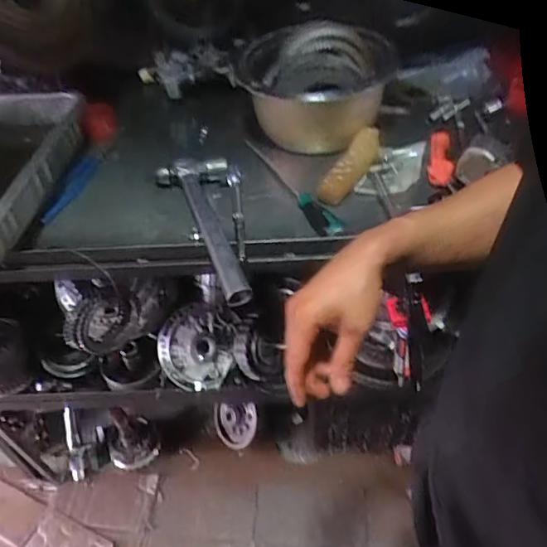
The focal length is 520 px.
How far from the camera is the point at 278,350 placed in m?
1.106

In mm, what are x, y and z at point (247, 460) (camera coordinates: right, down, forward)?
(-74, 531, 1467)

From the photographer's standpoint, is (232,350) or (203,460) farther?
(203,460)

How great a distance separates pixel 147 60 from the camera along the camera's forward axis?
1.303 metres

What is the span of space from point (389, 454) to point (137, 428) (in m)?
0.709

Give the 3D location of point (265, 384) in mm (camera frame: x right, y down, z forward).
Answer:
(-17, 237, 1107)

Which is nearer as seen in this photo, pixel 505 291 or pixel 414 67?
pixel 505 291

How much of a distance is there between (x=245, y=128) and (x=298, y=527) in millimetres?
1008

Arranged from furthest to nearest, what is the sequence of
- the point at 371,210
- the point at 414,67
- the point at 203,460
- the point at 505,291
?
1. the point at 203,460
2. the point at 414,67
3. the point at 371,210
4. the point at 505,291

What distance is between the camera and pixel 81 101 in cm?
107.6

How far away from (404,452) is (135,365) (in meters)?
0.801

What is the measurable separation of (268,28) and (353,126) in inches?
11.66

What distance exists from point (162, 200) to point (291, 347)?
55.8cm

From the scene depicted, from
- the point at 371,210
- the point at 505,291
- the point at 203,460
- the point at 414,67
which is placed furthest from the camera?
the point at 203,460

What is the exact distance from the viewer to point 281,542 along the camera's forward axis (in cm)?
131.7

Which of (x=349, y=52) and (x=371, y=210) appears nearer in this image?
(x=371, y=210)

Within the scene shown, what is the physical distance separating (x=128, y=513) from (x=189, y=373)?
1.777 feet

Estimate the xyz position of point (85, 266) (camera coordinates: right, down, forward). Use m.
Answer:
(-0.306, -0.011, 0.842)

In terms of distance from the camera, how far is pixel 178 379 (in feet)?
3.621

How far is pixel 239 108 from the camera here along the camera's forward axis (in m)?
1.071

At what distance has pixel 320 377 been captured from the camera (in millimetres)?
523

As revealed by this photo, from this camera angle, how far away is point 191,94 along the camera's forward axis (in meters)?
1.176

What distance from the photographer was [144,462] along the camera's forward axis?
1.449 meters
